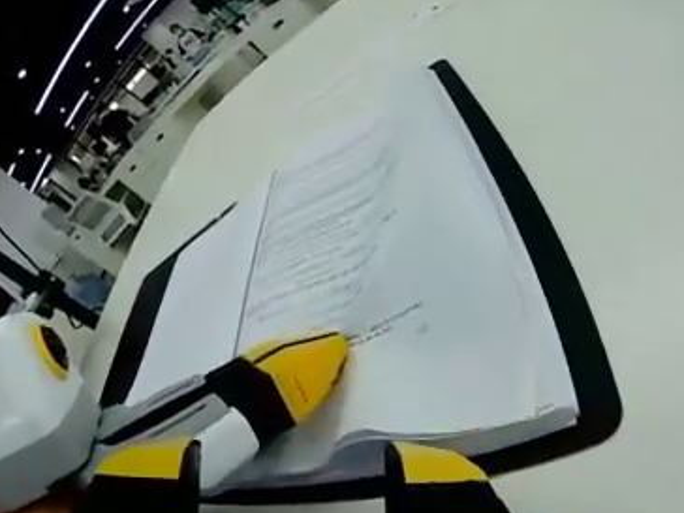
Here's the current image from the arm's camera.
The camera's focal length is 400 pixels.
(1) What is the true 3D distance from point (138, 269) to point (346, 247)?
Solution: 0.496 meters.
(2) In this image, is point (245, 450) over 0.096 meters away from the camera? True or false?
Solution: True.
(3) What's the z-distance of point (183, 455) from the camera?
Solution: 0.085 meters.
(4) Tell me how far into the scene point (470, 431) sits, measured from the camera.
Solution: 0.122 meters.
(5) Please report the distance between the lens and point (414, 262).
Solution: 0.191 meters.
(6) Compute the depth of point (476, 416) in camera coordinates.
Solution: 0.124 meters.
